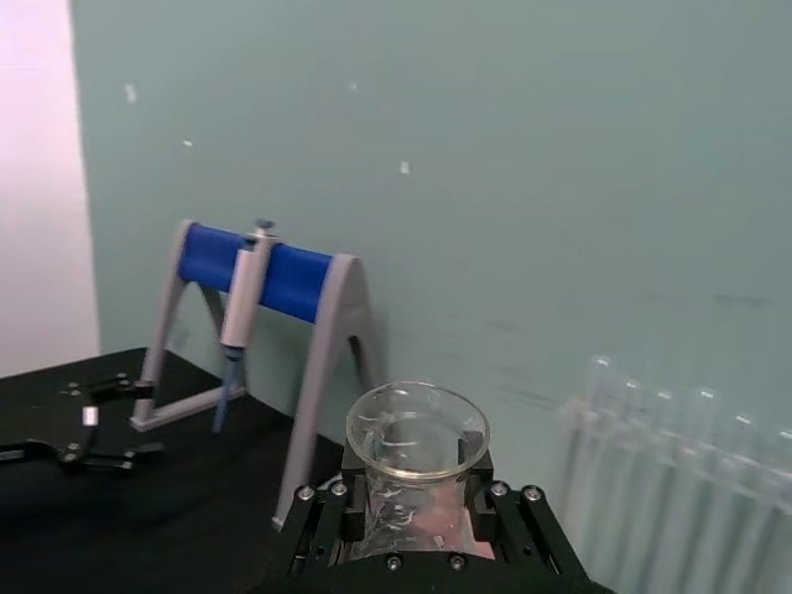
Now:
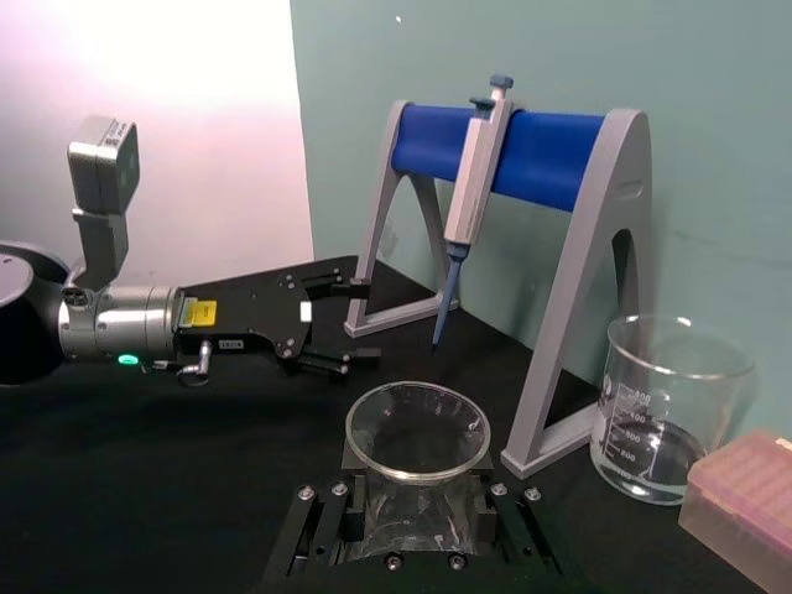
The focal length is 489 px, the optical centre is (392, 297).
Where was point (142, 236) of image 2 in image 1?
out of view
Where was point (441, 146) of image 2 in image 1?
[220, 263]
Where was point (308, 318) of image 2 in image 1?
[93, 422]
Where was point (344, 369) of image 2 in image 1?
[129, 465]
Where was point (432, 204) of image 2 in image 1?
[217, 306]
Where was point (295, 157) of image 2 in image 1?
[80, 247]
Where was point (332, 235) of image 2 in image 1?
[123, 326]
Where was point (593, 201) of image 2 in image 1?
[327, 318]
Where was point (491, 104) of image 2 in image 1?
[256, 240]
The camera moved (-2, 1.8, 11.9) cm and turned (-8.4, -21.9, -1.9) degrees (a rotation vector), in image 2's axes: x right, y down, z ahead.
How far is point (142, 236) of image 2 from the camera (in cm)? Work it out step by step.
In image 1: out of view, so can't triangulate
Depth ≈ 100.6 cm
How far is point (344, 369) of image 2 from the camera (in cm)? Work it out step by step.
In image 1: (129, 465)
Lens distortion: small
Corrected for the turn = (129, 465) rotated by (8.4, 21.9, 1.9) degrees = (339, 369)
Disparity in x = 339 - 344 = -5 px, too small to triangulate
Depth ≈ 34.6 cm
